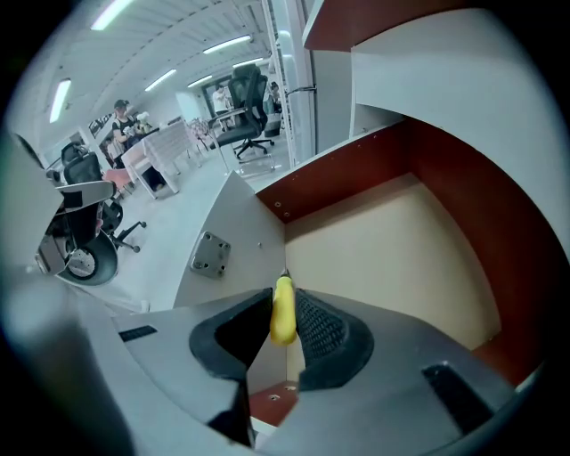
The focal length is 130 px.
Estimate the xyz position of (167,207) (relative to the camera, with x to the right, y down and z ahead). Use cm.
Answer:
(-136.7, -21.0, 126.7)

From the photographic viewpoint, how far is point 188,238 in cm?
91.8

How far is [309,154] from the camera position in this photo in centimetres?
49.0

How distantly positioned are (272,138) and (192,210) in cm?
190.4

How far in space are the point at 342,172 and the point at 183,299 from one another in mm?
254

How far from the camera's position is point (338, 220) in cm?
22.6

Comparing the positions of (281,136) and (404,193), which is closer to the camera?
(404,193)

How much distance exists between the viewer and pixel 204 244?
114mm

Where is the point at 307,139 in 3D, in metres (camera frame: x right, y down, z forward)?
(0.082, -0.317, 0.445)

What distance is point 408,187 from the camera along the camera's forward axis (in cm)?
17.4

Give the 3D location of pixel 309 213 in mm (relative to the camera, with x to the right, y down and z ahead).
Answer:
(49, -24, 273)

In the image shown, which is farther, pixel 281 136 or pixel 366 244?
pixel 281 136

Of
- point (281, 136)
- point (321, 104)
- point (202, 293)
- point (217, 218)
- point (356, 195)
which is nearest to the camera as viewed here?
point (202, 293)

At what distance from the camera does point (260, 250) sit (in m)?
0.191

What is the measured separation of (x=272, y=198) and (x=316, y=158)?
102 millimetres

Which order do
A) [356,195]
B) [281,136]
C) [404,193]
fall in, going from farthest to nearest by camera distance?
[281,136]
[356,195]
[404,193]

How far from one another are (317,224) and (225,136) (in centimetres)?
128.4

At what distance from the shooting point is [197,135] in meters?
2.109

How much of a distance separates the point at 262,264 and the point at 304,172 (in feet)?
0.500

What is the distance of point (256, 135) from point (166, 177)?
3.979ft

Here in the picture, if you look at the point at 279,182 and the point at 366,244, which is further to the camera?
the point at 279,182

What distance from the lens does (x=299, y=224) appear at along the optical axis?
272 millimetres

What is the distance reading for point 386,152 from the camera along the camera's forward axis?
0.549ft
